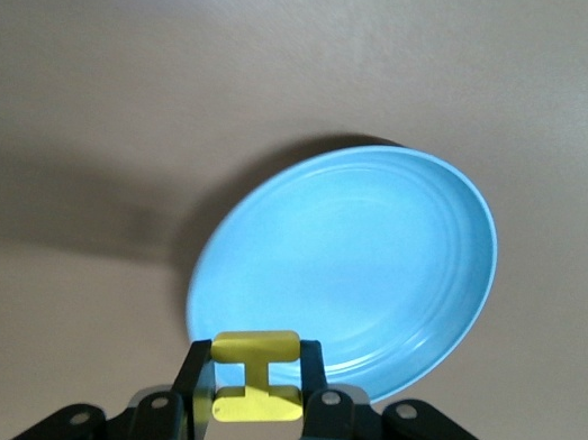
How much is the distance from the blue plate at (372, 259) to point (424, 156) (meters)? 0.079
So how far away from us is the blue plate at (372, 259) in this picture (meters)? 0.280
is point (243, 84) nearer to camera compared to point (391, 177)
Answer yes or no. yes
